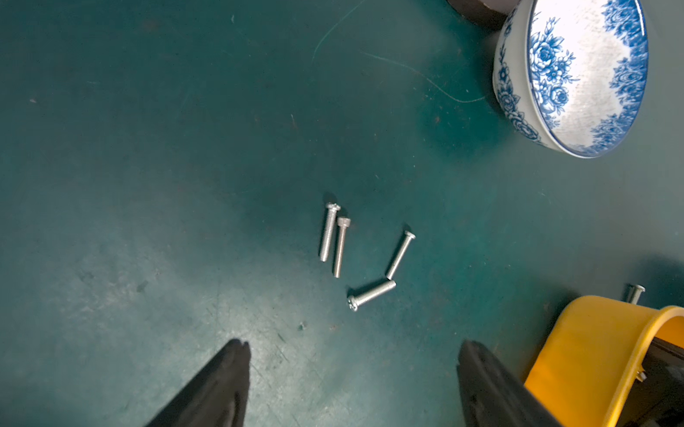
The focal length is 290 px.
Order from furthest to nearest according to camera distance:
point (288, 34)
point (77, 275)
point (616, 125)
point (616, 125) → point (288, 34) → point (77, 275)

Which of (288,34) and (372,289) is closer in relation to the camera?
(288,34)

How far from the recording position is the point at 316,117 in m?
0.173

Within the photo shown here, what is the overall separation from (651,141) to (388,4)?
0.310 meters

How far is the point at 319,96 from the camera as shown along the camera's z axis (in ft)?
0.566

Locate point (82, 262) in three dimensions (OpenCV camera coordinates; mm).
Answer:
(-122, 21, 145)

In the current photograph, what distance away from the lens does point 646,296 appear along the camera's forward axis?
0.291 metres

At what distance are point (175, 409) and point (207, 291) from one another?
0.097 metres

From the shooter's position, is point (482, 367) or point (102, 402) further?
point (102, 402)

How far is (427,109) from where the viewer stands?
196 millimetres

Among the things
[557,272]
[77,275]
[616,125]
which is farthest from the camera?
[557,272]

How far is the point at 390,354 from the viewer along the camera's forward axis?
0.200 meters

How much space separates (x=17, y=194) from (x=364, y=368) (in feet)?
0.646

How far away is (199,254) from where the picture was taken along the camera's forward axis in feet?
0.523

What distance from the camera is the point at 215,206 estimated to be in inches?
6.30

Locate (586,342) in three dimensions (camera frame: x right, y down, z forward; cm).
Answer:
(18.3, 9.0, 21.6)

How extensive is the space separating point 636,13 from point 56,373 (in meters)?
0.382

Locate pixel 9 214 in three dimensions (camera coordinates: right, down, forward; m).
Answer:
(-0.146, 0.000, 0.135)

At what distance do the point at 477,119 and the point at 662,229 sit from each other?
0.872ft

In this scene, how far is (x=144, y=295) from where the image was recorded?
0.154 metres

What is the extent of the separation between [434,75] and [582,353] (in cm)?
22.0

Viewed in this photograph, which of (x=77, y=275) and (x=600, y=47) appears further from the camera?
(x=600, y=47)

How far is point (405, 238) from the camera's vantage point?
0.645 ft
